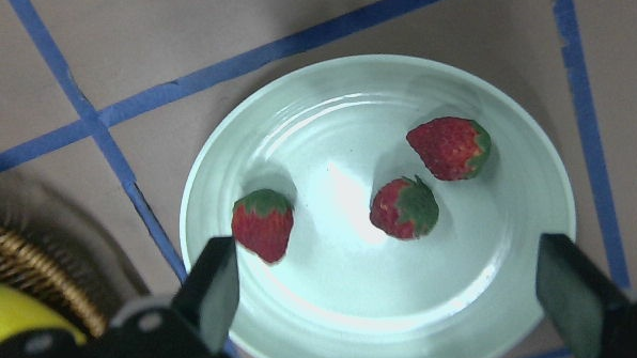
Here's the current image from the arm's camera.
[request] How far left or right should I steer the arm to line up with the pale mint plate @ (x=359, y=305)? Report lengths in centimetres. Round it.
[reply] left by 1 cm
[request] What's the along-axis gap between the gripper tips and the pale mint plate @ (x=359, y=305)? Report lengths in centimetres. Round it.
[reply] 11 cm
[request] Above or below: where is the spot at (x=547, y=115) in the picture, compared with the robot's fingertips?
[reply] above
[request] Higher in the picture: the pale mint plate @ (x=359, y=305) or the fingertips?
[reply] the fingertips
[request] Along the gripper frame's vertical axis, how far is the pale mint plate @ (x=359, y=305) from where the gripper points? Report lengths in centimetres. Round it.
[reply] down by 9 cm
